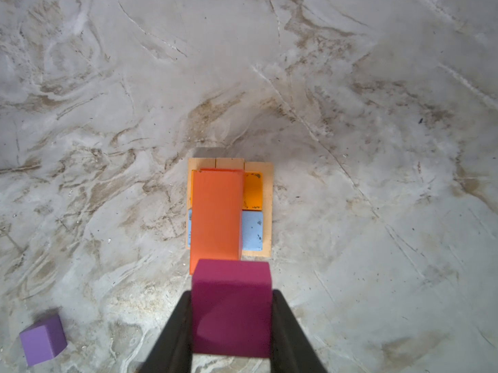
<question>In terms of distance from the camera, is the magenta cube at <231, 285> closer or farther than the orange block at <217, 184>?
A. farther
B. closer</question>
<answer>B</answer>
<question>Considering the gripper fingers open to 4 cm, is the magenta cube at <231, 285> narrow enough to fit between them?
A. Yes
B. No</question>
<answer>A</answer>
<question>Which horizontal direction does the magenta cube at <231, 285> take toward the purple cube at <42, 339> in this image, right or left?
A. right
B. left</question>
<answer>B</answer>
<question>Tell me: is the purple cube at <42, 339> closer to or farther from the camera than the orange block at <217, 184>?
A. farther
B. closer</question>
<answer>A</answer>
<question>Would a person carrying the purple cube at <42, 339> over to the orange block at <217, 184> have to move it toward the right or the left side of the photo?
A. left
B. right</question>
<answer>B</answer>
